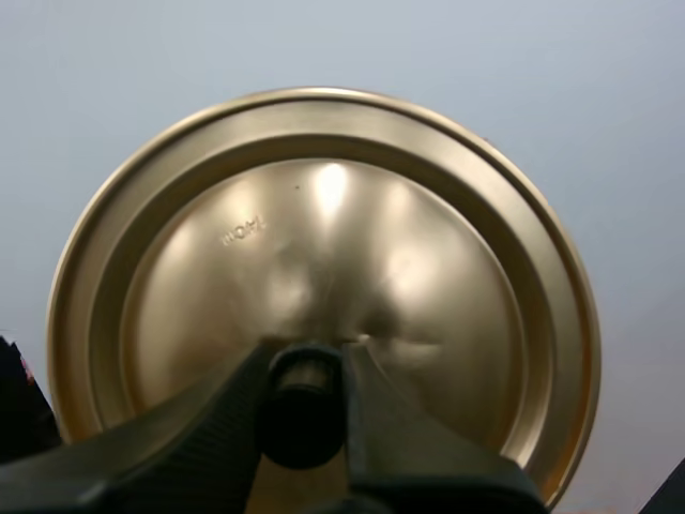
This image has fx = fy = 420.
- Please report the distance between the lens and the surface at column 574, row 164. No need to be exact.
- About 0.42 metres from the camera.
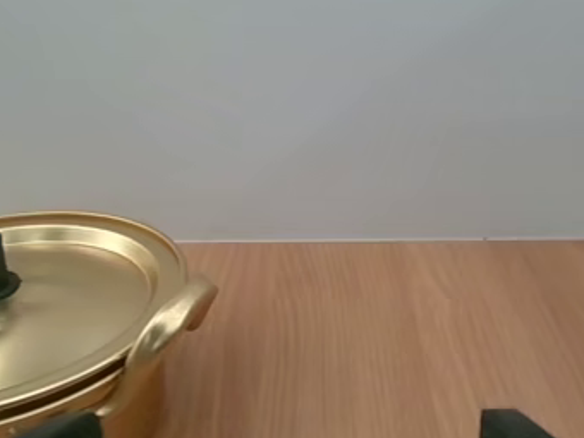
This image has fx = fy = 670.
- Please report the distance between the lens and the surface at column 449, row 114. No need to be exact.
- About 0.46 metres from the camera.
